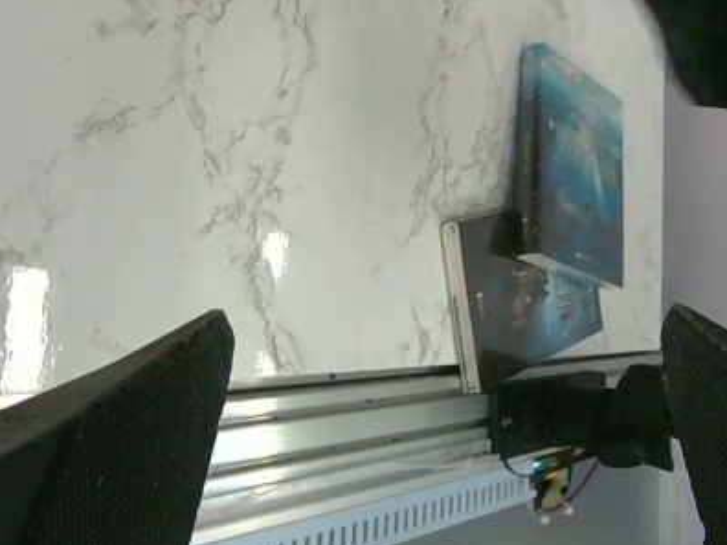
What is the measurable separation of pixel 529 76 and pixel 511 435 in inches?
13.52

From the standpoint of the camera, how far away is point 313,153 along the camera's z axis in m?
0.529

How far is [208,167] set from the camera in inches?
18.72

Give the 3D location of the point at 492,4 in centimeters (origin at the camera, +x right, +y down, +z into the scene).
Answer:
(12.3, -25.6, 66.5)

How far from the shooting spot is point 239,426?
1.614ft

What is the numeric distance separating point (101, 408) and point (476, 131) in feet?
1.916

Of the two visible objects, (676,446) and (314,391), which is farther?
(676,446)

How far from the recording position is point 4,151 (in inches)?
15.66

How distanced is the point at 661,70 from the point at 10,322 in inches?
32.16

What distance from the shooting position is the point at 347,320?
1.817ft

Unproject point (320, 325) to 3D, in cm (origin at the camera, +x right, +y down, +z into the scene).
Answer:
(-3.0, 3.8, 53.7)

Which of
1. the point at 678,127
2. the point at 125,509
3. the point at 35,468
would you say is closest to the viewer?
the point at 35,468

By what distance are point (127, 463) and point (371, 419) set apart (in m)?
0.469

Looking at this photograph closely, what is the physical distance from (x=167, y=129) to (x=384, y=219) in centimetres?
18.8

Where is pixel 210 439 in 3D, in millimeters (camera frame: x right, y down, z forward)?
(-29, 32, 145)

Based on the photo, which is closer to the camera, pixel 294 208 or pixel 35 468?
pixel 35 468

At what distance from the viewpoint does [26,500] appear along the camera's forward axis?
0.086 m

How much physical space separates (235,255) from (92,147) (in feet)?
0.368

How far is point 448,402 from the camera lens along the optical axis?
626mm

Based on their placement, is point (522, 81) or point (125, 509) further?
point (522, 81)

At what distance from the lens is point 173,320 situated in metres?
0.462

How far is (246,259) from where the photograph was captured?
496 millimetres

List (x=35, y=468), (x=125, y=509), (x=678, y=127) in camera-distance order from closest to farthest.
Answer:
(x=35, y=468), (x=125, y=509), (x=678, y=127)
